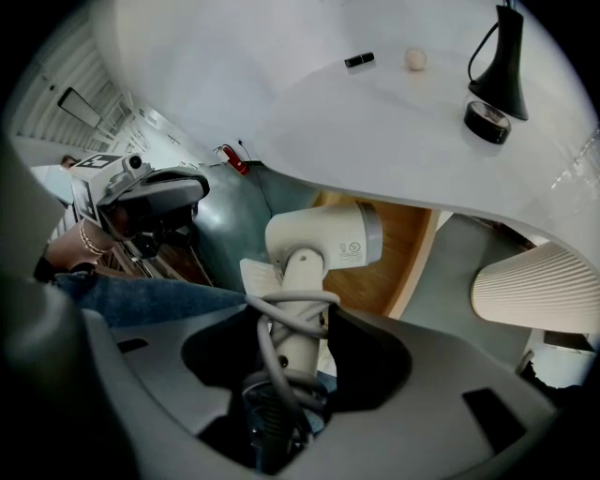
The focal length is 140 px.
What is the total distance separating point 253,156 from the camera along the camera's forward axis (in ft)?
4.867

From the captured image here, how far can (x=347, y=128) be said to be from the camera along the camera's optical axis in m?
0.135

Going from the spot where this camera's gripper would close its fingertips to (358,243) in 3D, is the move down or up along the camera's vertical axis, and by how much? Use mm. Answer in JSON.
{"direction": "up", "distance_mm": 47}

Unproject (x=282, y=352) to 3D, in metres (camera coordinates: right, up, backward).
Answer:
(-0.009, -0.063, -0.064)

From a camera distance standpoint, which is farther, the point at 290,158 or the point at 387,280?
the point at 387,280

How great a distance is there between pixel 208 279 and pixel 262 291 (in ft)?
4.651

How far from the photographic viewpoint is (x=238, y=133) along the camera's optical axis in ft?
3.811

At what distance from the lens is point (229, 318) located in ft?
0.202

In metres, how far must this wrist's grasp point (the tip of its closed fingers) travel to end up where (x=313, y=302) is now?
0.028

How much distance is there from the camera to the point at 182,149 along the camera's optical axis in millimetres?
2435

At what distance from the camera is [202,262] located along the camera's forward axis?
149.9 cm

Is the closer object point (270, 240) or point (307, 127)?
point (270, 240)

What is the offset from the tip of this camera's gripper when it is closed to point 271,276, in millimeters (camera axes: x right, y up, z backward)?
(-46, -20, -153)

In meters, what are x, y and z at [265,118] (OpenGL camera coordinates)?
(-0.073, 0.252, -0.249)

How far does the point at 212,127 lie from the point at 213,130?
0.259ft

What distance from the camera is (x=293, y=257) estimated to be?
120 millimetres

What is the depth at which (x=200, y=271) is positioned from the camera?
1307 mm

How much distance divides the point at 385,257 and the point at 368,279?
60 millimetres

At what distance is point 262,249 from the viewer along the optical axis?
128.3cm

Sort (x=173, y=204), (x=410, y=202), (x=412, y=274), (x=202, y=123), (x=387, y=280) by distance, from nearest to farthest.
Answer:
(x=410, y=202)
(x=173, y=204)
(x=412, y=274)
(x=387, y=280)
(x=202, y=123)

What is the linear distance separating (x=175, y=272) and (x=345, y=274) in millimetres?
1406

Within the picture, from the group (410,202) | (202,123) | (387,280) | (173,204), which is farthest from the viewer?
(202,123)

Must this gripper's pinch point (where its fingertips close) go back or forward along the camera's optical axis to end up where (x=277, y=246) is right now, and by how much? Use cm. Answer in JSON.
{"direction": "forward", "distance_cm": 2.2}

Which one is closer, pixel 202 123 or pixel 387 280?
pixel 387 280

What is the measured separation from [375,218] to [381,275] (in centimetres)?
20.5

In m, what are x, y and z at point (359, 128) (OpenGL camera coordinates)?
(0.065, 0.117, -0.127)

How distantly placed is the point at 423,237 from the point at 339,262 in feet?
0.543
